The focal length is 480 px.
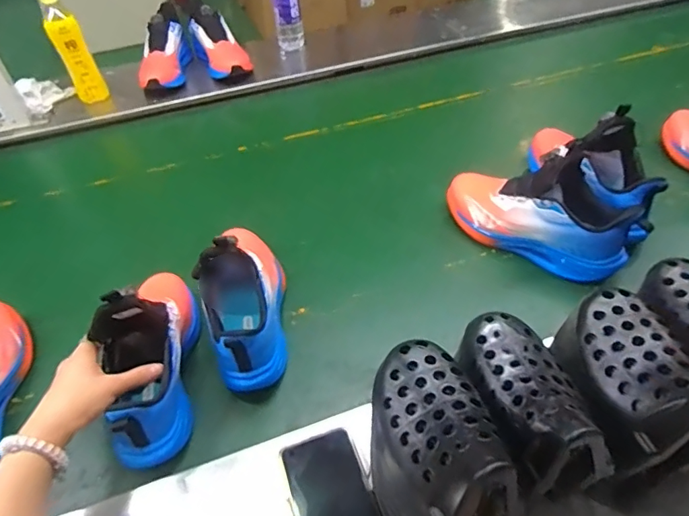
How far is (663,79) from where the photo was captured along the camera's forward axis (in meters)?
1.139

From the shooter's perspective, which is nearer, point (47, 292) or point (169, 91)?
point (47, 292)

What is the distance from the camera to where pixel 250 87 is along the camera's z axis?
111.4 centimetres

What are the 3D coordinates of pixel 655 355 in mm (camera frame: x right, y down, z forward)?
(265, 83, 409)

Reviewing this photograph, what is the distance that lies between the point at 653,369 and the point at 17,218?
97.0 cm

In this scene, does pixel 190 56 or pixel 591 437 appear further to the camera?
pixel 190 56

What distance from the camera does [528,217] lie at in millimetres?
672

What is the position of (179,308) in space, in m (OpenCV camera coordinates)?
(-0.208, 0.064, 0.605)

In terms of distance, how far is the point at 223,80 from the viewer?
1.084 metres

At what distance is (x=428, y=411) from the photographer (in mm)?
363

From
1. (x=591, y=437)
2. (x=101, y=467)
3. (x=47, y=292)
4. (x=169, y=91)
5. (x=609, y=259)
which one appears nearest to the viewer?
(x=591, y=437)

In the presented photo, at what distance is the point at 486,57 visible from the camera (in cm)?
118.7

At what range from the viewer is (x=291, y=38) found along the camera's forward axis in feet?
3.891

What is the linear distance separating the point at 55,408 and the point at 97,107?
833 mm

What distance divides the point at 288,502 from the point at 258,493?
3.1 centimetres

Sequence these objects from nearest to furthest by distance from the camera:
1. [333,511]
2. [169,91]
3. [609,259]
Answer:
[333,511]
[609,259]
[169,91]

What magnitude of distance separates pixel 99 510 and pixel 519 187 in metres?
0.644

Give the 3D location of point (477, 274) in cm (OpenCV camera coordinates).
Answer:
(19.4, 2.4, 70.2)

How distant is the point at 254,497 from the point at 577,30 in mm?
1312

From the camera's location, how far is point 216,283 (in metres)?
0.611

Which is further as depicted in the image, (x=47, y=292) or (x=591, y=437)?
(x=47, y=292)

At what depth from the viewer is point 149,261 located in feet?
2.622

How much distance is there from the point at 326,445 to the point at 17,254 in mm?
645
